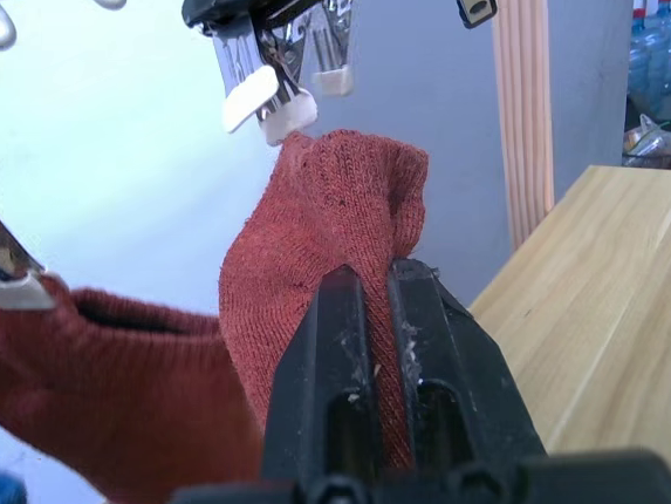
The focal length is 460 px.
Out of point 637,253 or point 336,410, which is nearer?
point 336,410

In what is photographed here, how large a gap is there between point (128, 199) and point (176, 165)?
0.118 meters

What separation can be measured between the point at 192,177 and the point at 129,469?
0.837 m

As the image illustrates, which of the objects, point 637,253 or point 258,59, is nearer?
point 258,59

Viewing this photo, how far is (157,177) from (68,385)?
2.698ft

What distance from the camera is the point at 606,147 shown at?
3.185ft

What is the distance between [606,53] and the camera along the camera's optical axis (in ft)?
2.776

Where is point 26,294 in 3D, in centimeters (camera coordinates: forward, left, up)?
(16.4, 11.0, -1.5)

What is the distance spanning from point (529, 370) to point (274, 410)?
28.2 centimetres

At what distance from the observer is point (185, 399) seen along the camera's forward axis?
0.182 m

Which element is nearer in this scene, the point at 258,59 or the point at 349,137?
the point at 349,137

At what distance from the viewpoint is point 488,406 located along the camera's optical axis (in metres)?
0.062

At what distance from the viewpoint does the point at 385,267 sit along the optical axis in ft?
0.323

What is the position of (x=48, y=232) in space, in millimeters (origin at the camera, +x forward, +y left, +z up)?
(809, 505, 34)

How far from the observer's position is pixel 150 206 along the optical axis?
92.5 cm

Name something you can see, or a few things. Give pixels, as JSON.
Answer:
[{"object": "clip", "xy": [273, 102]}]

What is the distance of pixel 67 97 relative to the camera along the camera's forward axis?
78.7 cm

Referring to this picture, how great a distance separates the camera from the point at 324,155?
0.110 metres
